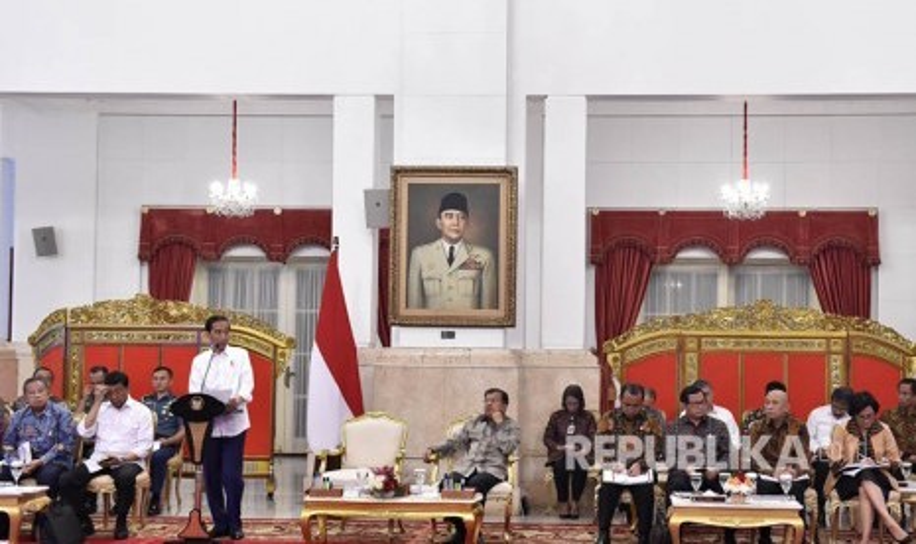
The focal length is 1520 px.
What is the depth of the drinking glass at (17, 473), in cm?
1199.6
